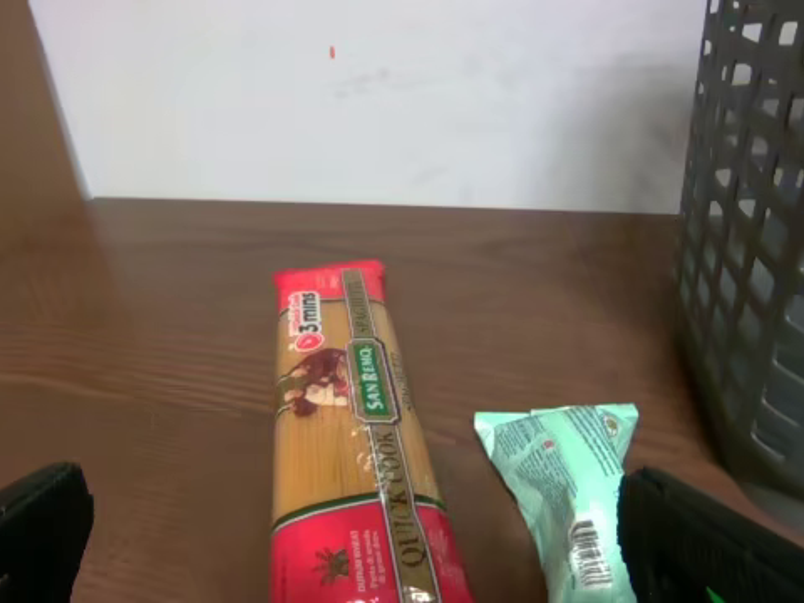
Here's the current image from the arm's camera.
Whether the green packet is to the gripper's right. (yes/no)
yes
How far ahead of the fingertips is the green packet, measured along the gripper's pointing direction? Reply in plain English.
For the fingertips to be even with the green packet, the arm must advance 5.2 inches.
